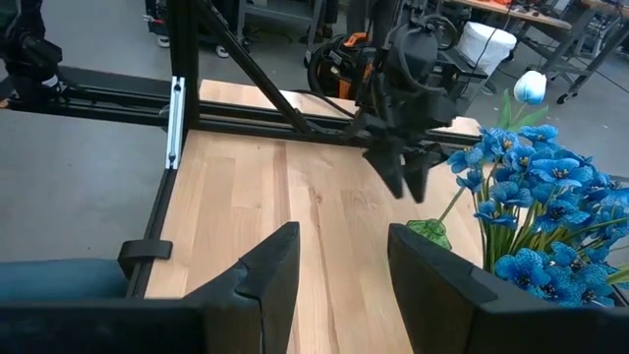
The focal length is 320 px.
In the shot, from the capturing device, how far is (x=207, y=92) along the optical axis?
0.68 meters

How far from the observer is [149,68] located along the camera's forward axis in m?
2.17

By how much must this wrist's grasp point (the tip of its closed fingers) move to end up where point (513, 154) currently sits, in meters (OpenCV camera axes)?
(0.141, -0.037, 0.132)

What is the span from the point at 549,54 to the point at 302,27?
2.57m

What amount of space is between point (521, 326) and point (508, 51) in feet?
10.73

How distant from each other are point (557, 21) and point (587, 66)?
0.83 metres

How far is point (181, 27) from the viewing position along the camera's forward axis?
46.1 centimetres

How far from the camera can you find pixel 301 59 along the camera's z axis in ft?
9.05

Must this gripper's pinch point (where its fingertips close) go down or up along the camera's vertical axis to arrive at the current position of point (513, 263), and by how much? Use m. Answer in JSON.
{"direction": "down", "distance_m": 0.039}

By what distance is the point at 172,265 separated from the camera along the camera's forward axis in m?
0.41

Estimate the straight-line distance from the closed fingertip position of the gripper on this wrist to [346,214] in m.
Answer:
0.43

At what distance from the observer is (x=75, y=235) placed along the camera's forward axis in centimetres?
125.7

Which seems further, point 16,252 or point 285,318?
point 16,252

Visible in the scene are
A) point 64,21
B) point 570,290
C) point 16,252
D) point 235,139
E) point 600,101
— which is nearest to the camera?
point 570,290

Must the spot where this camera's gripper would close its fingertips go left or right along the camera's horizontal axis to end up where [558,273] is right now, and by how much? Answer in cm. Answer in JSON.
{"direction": "right", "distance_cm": 15.1}

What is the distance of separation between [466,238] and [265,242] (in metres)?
0.56

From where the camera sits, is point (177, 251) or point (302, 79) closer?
point (177, 251)

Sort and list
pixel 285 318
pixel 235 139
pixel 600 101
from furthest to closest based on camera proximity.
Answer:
1. pixel 600 101
2. pixel 235 139
3. pixel 285 318

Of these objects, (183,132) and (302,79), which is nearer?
(183,132)

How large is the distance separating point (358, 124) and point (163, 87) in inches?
17.18

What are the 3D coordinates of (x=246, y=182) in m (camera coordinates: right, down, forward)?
(-0.118, 0.007, 0.535)

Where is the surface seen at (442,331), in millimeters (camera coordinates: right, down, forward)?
(28, 34, 70)

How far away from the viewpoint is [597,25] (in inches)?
130.82

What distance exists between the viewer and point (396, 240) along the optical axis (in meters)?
0.09

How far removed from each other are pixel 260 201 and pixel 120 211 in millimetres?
1162

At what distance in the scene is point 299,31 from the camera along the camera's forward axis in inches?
123.27

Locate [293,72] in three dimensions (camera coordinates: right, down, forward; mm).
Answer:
(-188, -864, 2577)
